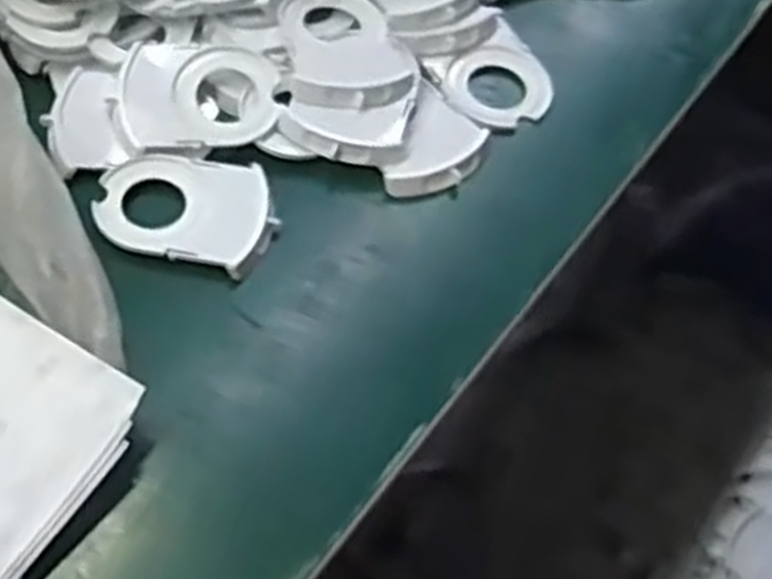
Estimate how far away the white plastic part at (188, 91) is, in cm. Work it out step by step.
Opposite edges: (116, 97), (275, 97)
Real size ≈ 7.5 cm
Apparent size = 275 − 116 = 159 px
Focal length ≈ 1010 px
Distance = focal length × real size / apparent size = 1010 × 7.5 / 159 = 47.6 cm
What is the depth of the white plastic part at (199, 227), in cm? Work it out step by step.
Opposite edges: (99, 185), (273, 226)
Real size ≈ 8.0 cm
Apparent size = √((273 − 99)² + (226 − 185)²) = 179 px
Distance = focal length × real size / apparent size = 1010 × 8.0 / 179 = 45.1 cm
